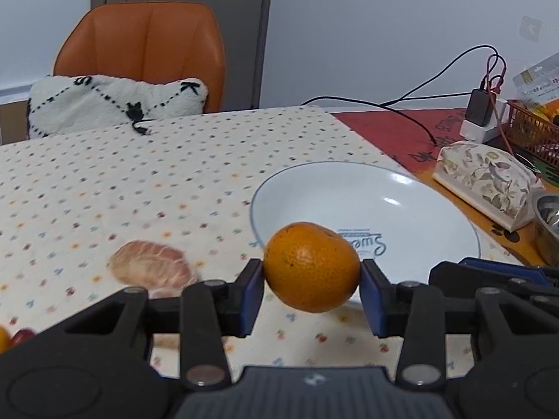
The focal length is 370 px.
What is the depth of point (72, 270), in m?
0.253
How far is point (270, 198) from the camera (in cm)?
33.8
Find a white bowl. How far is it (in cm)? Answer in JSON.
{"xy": [398, 223], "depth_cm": 37.4}
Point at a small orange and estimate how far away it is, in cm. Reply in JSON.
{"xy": [311, 265], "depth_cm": 13.5}
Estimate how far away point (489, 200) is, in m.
0.418
